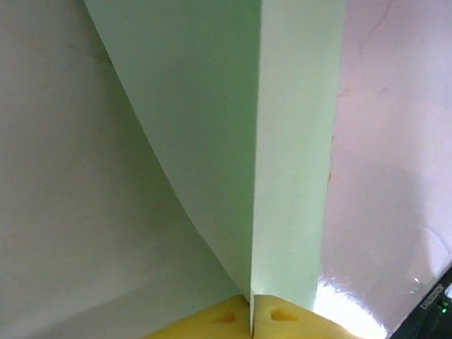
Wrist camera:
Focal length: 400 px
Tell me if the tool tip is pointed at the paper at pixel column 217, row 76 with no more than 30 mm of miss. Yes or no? no
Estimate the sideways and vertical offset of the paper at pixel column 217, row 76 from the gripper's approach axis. left 0.8 cm; up 5.2 cm
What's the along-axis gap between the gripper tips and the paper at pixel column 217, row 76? 1.8 cm
